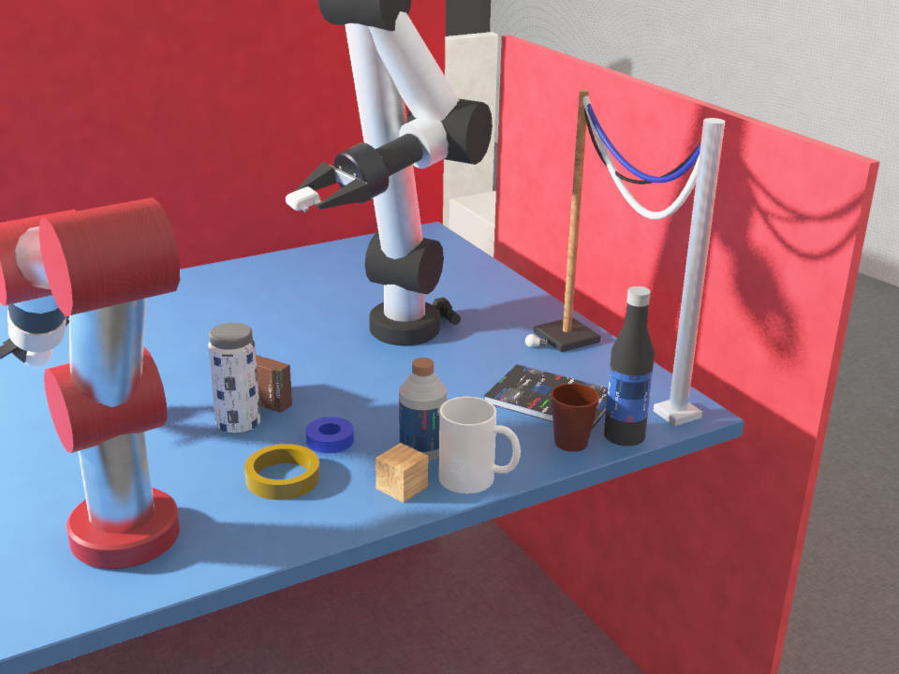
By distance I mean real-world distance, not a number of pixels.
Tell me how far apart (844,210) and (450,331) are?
2.194ft

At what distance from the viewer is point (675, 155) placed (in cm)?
188.3

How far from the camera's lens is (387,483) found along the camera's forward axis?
1442mm

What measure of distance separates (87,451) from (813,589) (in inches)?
74.07

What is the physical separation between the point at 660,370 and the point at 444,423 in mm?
497

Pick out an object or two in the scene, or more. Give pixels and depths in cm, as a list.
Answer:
- mug [471,445]: 142.1 cm
- bolt [447,310]: 190.8 cm

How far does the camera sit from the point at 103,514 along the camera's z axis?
1298mm

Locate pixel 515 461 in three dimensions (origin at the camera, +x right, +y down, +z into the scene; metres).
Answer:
(0.087, 0.165, 1.442)

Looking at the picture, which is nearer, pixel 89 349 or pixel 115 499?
pixel 89 349

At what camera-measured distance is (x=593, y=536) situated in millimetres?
2383

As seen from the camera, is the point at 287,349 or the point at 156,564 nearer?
the point at 156,564

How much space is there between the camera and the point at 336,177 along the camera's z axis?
1570 millimetres

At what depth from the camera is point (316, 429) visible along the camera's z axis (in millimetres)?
1558

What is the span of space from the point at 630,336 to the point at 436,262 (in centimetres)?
44.0

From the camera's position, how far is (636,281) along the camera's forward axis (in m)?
2.056

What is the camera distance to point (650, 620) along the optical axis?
7.400 feet

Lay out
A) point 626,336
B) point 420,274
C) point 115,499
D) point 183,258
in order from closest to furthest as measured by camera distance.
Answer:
1. point 115,499
2. point 626,336
3. point 420,274
4. point 183,258

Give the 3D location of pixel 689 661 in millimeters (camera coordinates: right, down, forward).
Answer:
(476, 643, 2164)
